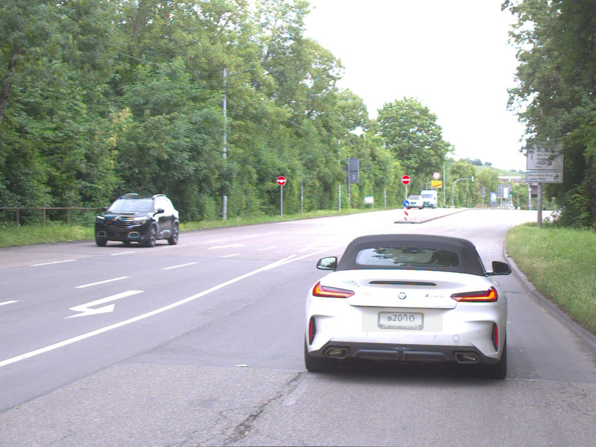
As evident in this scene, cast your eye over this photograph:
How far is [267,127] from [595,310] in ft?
188

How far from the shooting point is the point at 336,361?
10919 millimetres

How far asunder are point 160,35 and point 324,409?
52364 mm

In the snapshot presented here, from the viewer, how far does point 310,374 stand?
11252 mm

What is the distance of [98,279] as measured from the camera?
2489 cm

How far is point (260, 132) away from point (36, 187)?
3761 centimetres

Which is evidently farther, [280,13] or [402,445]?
[280,13]

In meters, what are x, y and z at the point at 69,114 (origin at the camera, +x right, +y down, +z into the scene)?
(-8.51, -4.05, 47.54)

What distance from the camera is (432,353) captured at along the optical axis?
417 inches

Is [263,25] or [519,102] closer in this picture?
[519,102]

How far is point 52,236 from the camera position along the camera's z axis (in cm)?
4004

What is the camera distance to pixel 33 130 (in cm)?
4735

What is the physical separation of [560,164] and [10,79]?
110 ft

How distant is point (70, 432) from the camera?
853cm

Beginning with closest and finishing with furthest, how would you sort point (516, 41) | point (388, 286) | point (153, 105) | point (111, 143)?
point (388, 286)
point (111, 143)
point (153, 105)
point (516, 41)

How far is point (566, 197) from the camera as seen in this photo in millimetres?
72652

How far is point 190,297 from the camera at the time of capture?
21.3 metres

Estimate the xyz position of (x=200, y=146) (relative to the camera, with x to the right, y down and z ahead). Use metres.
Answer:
(-4.40, -3.48, 57.79)

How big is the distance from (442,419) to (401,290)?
151 centimetres

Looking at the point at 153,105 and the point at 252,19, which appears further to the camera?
the point at 252,19

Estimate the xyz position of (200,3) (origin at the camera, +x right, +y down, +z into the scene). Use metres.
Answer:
(-4.68, -10.50, 61.32)

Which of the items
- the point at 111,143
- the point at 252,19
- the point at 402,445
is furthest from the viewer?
the point at 252,19

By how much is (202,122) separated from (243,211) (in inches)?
547
